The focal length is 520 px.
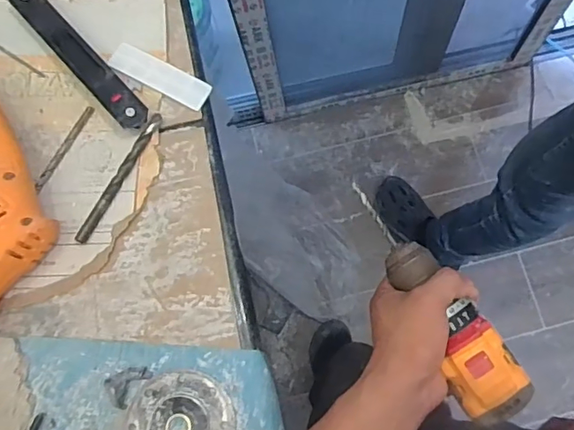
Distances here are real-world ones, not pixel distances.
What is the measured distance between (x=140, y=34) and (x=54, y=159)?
5.58 inches

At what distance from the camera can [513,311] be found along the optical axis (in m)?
1.267

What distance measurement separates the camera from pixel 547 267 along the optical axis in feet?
4.270

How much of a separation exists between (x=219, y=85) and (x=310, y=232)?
57.0 cm

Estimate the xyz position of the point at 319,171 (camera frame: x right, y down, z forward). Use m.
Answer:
(0.090, -0.117, 1.397)

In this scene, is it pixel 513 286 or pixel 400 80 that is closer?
pixel 513 286

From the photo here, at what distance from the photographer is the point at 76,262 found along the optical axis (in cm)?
45.9

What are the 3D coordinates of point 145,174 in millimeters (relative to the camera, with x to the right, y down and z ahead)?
(-124, -37, 475)

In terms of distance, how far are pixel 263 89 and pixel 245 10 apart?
307 millimetres

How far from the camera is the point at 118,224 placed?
46.5 centimetres

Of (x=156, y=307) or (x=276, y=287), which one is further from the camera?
(x=276, y=287)

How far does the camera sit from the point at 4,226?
1.368 feet

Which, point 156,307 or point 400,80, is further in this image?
point 400,80

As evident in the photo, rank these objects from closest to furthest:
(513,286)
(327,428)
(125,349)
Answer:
(327,428) → (125,349) → (513,286)

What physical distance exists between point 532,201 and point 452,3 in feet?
1.611

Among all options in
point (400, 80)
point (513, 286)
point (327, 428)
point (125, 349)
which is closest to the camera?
point (327, 428)

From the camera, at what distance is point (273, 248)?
130.3cm

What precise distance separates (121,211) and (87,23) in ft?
0.640

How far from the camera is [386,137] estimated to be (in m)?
1.418

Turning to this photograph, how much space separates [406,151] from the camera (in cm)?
140.7

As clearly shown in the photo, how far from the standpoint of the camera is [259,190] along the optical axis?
1.319 metres

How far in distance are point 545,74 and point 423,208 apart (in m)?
0.540

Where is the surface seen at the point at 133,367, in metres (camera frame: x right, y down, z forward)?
(-0.122, 0.123, 0.432)
